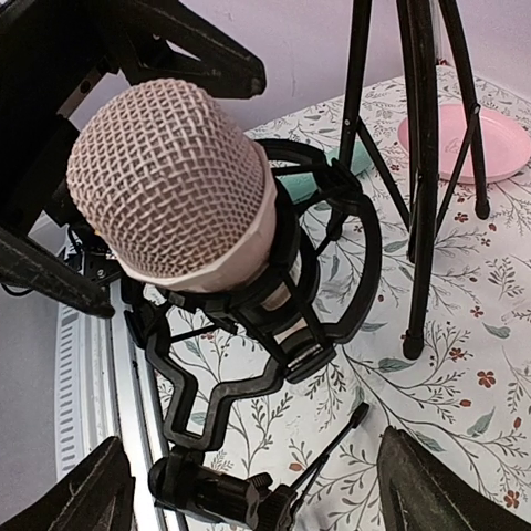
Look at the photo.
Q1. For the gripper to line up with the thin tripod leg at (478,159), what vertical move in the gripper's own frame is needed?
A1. 4.6 cm up

